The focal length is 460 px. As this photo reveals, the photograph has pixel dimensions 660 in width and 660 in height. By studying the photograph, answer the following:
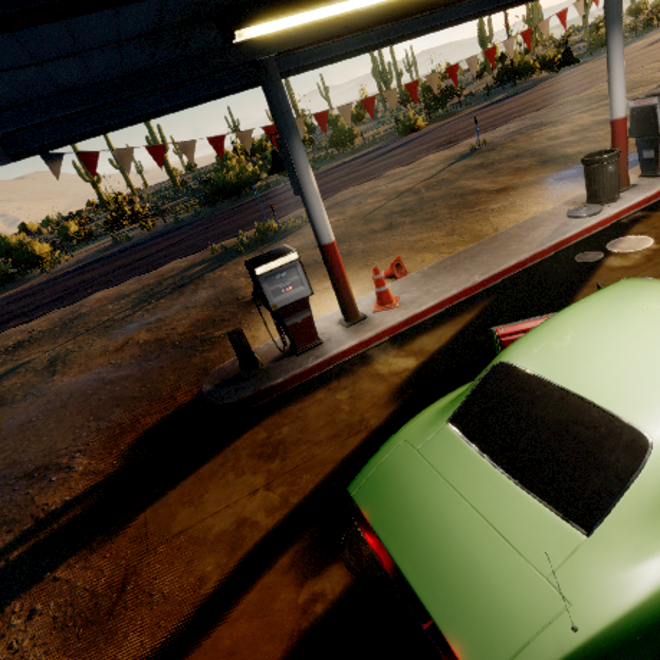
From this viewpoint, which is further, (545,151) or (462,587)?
(545,151)

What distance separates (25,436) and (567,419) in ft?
28.8

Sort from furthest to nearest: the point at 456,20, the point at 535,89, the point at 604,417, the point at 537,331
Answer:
the point at 535,89 > the point at 456,20 > the point at 537,331 > the point at 604,417

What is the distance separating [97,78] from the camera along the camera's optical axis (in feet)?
16.9

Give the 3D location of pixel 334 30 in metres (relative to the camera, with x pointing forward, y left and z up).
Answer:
(6.10, -0.08, 3.95)

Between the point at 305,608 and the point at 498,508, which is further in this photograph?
the point at 305,608

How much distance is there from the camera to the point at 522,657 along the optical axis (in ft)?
6.52

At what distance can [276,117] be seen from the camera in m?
6.23

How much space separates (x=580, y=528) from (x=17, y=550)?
20.0 ft

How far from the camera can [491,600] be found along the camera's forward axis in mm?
2231

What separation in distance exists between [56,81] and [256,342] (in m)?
4.90

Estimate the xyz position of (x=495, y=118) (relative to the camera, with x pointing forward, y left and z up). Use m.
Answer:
(21.54, -7.97, 10.11)

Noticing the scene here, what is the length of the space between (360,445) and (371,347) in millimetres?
2176

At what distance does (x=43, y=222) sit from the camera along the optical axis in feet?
195

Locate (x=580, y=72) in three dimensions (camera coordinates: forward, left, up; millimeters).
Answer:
(27166, -15351, 15727)

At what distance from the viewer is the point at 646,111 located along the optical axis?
8.42m

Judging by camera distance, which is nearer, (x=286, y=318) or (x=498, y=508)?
(x=498, y=508)

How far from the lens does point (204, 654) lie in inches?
142

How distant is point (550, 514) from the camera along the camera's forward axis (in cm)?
238

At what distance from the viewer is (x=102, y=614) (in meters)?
4.35

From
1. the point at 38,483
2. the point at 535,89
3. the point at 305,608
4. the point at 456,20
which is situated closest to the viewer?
the point at 305,608

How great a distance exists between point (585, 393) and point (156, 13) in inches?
162

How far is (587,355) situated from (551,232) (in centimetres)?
616
